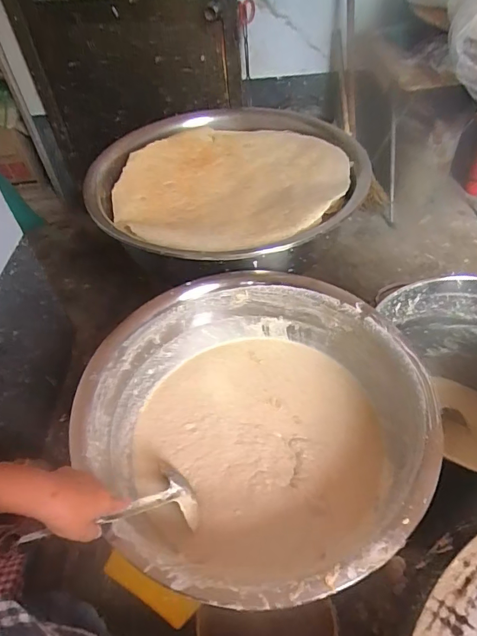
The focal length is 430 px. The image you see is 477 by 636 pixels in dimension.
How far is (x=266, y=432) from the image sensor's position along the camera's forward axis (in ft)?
2.58

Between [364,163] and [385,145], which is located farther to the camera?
[385,145]

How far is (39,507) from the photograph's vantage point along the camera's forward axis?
17.09 inches

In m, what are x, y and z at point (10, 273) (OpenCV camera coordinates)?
(-0.669, -0.130, 1.260)

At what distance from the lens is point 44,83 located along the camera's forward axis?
2.00 m

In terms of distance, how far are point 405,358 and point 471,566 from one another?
31.8cm

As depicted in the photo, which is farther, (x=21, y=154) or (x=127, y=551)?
(x=21, y=154)

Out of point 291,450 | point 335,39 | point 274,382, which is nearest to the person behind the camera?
point 291,450

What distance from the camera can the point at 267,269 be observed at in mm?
892

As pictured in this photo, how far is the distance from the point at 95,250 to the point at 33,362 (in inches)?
24.35

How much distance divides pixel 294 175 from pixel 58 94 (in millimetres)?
1410

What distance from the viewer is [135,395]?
0.81 m

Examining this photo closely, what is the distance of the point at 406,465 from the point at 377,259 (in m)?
1.33

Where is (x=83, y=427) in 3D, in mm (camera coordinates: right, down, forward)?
(-236, 166, 653)

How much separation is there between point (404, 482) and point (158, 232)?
664 mm

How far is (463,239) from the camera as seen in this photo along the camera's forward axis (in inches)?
71.66

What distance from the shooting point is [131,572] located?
661 millimetres

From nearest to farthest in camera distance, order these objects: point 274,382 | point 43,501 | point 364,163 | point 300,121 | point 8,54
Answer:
point 43,501, point 274,382, point 364,163, point 300,121, point 8,54

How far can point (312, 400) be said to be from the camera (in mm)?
817

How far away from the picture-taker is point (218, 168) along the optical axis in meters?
1.15

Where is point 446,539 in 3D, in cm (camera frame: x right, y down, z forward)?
(25.4, 27.0, 52.3)

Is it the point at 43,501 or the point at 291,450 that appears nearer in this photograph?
the point at 43,501

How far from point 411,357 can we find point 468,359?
636 mm
